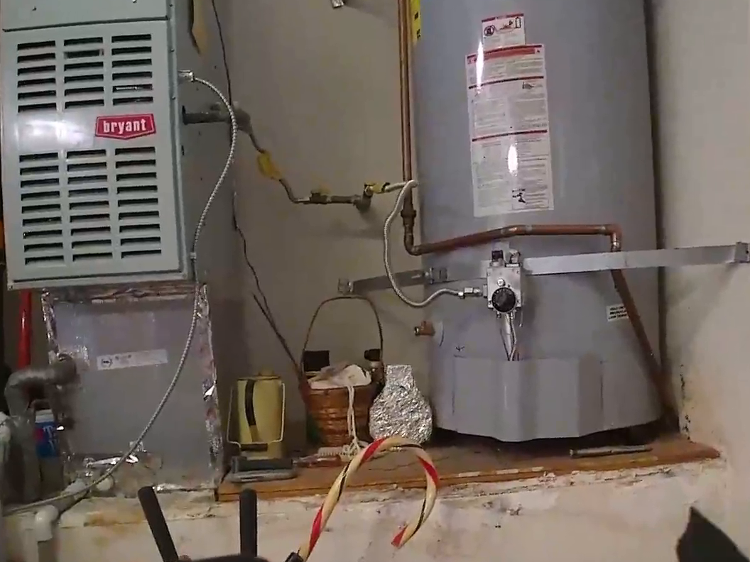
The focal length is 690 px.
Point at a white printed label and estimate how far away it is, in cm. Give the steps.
Position in the image: (505, 82)
Edges: (504, 46), (514, 212)
Size in the image = sqrt((514 - 504)^2 + (212 - 46)^2) = 166 px
Real size ≈ 38.3 cm
Depth = focal length * real size / size in the image = 690 * 38.3 / 166 = 159.2 cm
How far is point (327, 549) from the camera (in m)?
1.370
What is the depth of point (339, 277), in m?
2.061
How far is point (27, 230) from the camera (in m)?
1.271
